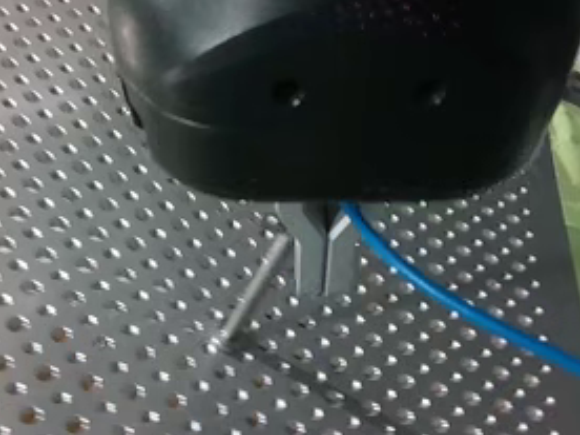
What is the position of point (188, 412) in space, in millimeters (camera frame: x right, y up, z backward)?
(-48, -93, -298)

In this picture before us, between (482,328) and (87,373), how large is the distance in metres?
0.228

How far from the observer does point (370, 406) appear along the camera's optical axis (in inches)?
13.13

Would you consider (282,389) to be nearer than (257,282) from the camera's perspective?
No

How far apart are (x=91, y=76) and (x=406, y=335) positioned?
0.245 meters

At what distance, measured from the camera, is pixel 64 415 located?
27.9cm

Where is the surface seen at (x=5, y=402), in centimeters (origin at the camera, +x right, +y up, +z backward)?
(-12.5, -8.1, -27.5)

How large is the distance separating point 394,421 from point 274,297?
0.091 m

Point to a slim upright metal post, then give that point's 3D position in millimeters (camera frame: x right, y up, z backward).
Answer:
[251,297], at (-18, -36, -289)

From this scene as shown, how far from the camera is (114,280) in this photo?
1.062ft

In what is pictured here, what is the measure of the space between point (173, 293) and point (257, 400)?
70mm

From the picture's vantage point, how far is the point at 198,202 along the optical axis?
1.206ft

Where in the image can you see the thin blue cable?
[499,330]

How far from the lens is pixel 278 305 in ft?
1.137

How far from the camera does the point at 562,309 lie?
413mm

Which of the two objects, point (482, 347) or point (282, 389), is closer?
point (282, 389)

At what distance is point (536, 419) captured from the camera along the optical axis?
1.179 feet

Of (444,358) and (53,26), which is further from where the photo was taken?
(53,26)

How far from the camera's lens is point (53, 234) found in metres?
0.328
